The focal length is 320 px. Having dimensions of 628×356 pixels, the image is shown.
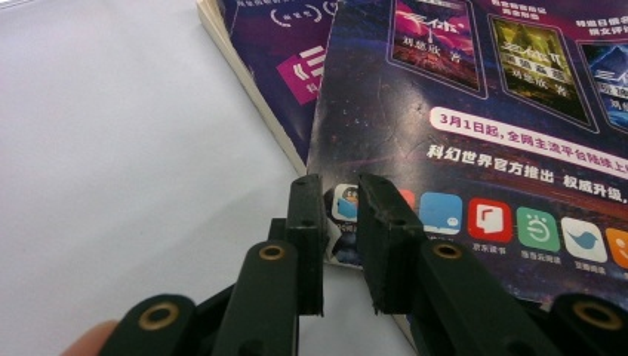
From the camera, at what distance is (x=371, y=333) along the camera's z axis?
11.3 centimetres

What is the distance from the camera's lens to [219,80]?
158 millimetres

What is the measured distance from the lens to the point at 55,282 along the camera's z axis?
0.346 feet

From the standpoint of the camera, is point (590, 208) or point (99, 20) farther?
point (99, 20)

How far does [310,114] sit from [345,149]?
0.043 metres

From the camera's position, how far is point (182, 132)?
140mm

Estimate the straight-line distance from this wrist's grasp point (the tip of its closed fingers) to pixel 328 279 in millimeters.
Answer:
31

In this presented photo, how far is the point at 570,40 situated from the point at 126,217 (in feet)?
0.725

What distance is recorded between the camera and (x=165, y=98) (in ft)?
0.485

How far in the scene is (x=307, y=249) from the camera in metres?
0.073

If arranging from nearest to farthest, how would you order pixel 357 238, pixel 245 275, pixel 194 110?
pixel 245 275 < pixel 357 238 < pixel 194 110

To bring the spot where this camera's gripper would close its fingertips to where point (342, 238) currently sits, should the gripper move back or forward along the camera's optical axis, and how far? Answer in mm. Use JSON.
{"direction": "back", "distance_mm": 20}

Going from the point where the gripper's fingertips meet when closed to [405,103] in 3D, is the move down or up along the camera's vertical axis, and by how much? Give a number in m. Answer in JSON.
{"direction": "up", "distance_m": 0.033}

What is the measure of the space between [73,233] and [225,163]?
2.34 inches

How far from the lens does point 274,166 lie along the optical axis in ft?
0.457

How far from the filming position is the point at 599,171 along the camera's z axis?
0.117m

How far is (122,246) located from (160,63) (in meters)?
0.093

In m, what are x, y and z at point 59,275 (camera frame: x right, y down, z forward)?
(-0.085, 0.032, 0.107)

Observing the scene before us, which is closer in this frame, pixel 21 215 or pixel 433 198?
pixel 433 198

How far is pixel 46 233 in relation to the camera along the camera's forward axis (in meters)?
0.112

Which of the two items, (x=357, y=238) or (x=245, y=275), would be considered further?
(x=357, y=238)

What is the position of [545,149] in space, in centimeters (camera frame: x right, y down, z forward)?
(8.8, -1.1, 12.1)

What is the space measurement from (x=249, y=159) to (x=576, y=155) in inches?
5.11

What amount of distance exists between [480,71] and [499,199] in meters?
0.059

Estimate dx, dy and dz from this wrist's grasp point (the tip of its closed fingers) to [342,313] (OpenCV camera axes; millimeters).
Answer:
(1, 41, 1)

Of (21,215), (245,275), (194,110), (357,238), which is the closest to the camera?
(245,275)

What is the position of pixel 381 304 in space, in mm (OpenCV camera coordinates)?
(16, 30, 77)
